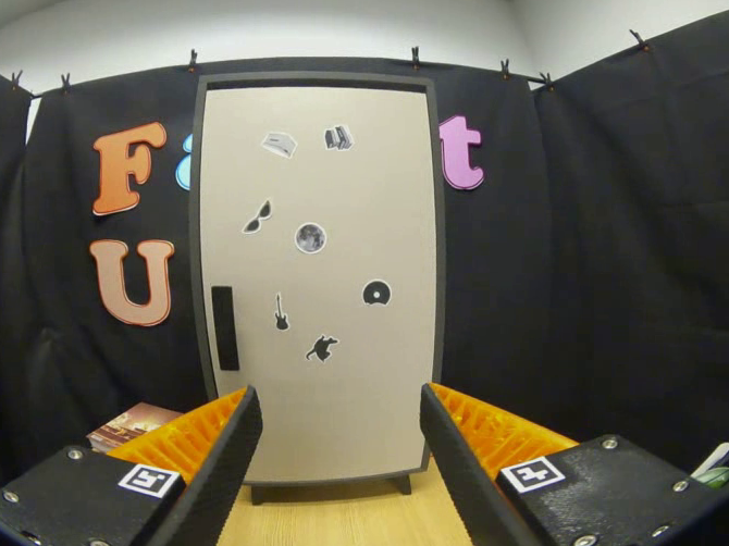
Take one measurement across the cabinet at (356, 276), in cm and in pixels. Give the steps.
True span ~ 27.3 cm
Endpoints: (199, 280), (443, 274)
Span in the image = sqrt((443 - 199)**2 + (280 - 274)**2) = 244 px
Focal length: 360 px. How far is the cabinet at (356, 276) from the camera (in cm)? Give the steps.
Distance from the camera = focal length * true span / span in the image = 360 * 27.3 / 244 = 40.3 cm
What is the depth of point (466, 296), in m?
0.88
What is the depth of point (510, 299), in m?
0.90
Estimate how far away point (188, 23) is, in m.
1.10
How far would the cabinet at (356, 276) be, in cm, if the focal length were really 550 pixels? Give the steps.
Distance from the camera = focal length * true span / span in the image = 550 * 27.3 / 244 = 61.5 cm
